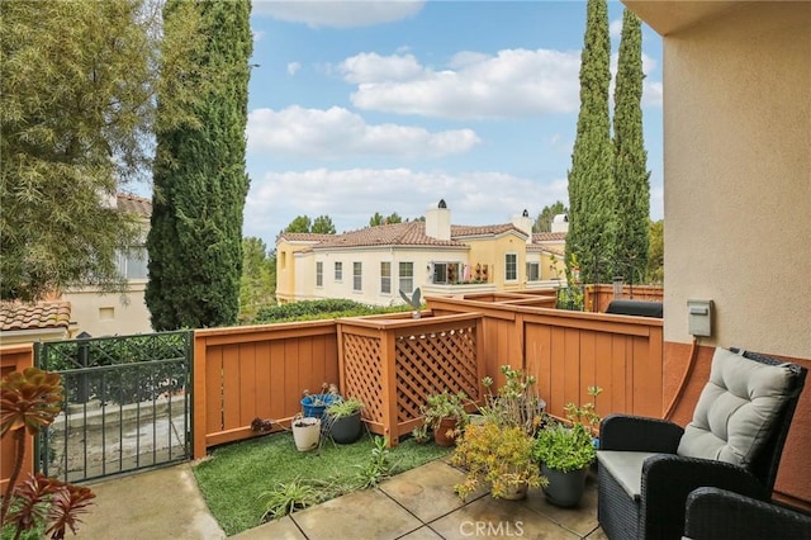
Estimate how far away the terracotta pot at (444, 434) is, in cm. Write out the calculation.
Opposite edges: (444, 418), (444, 446)
Actual span ~ 26.0 cm
Span in the image = 446 - 418 = 28 px
Focal length ~ 400 px
Depth = focal length * actual span / span in the image = 400 * 26.0 / 28 = 371.4 cm
